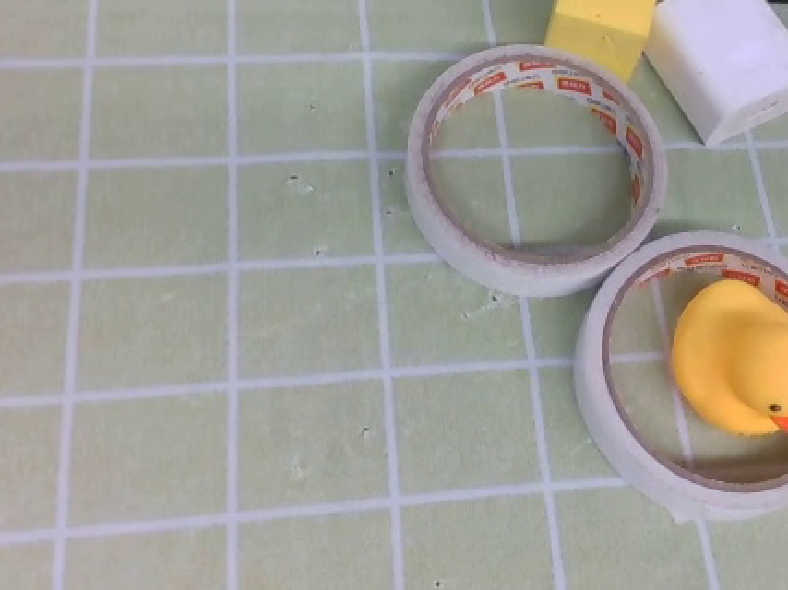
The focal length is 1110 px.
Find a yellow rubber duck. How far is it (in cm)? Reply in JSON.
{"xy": [746, 364], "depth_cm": 35.8}
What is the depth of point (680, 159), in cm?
43.4
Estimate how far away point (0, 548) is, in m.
0.334
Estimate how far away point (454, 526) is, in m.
0.357
